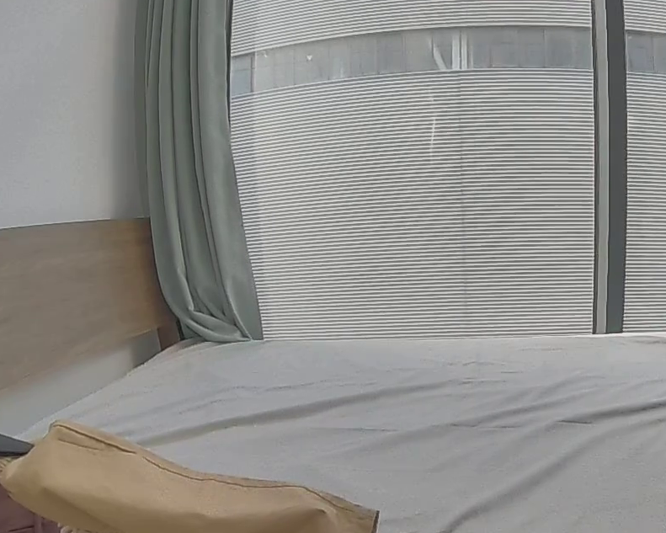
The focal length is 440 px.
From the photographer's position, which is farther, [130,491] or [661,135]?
[661,135]

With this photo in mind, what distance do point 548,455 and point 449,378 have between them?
444 millimetres

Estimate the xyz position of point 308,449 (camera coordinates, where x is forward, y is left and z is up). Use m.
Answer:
(0.774, 0.058, -0.325)

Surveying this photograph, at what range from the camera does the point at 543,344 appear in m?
1.216

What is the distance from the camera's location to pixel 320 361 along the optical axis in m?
1.316

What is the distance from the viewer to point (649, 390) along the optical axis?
76.4 cm

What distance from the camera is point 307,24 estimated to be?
1.662 m

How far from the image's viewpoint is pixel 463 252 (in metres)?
1.526

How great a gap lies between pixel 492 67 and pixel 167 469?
5.026 ft

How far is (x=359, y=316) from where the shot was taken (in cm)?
165.9

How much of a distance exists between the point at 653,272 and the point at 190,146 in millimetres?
1677

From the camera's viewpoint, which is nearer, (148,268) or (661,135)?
(661,135)

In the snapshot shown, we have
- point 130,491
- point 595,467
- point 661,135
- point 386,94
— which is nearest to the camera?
point 130,491

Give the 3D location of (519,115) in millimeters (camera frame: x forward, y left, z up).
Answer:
(1430, -617, 554)

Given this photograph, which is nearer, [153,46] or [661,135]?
[661,135]

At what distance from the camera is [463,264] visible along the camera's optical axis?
1529 millimetres

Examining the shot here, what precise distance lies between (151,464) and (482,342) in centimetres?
109.2

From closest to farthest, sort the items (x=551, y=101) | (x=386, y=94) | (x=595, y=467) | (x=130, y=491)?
1. (x=130, y=491)
2. (x=595, y=467)
3. (x=551, y=101)
4. (x=386, y=94)

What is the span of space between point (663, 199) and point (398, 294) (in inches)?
39.62

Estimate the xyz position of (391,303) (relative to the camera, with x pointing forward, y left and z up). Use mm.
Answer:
(1618, -209, -134)

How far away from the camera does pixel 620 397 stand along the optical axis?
756 millimetres

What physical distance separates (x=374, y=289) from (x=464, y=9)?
3.541 ft

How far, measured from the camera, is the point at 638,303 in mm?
1218
